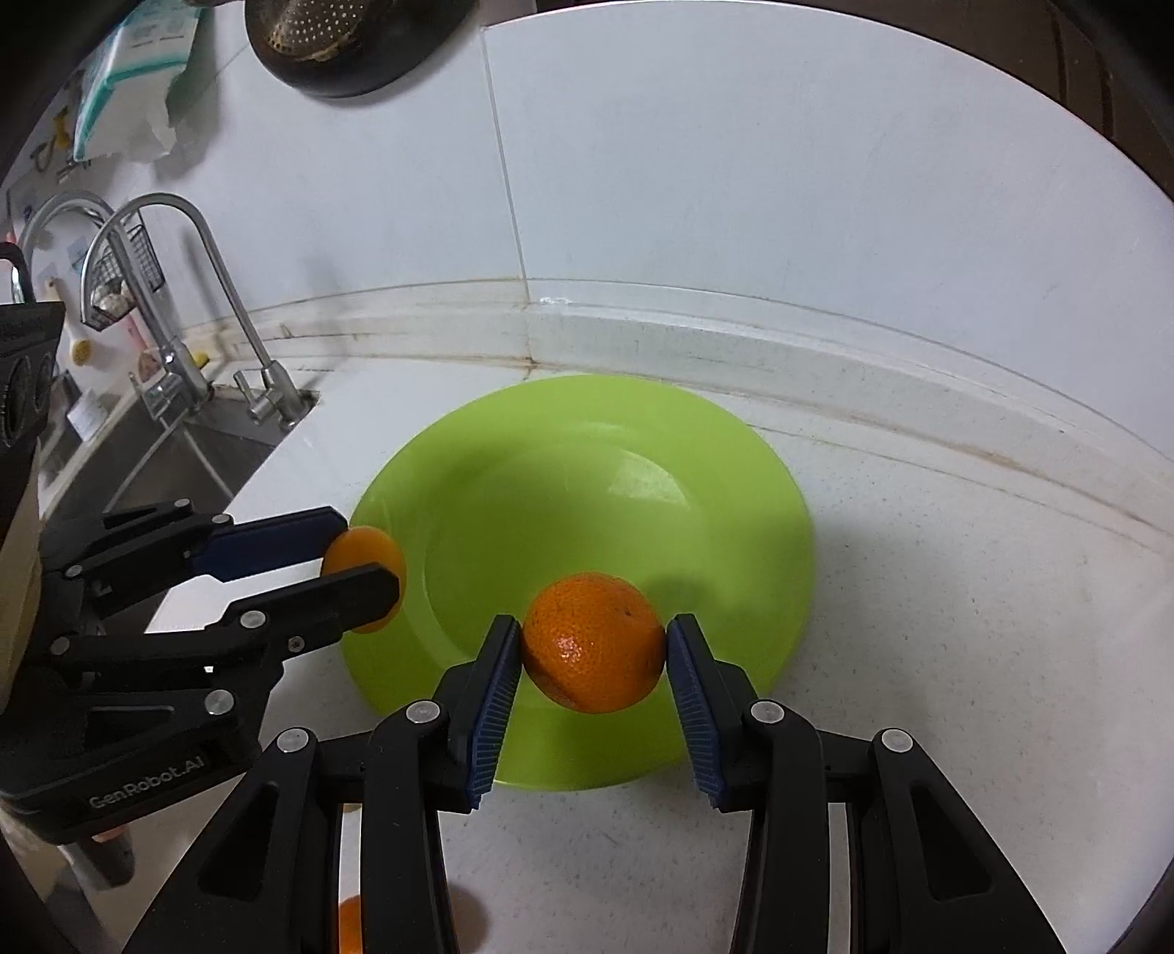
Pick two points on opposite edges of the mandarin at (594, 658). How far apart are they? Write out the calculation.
Real size ≈ 3.8 cm
Opposite edges: (591, 571), (596, 714)
Apparent size = √((596 - 591)² + (714 - 571)²) = 143 px
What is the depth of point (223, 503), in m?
0.275
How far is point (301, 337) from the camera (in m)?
0.385
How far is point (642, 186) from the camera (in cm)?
20.6
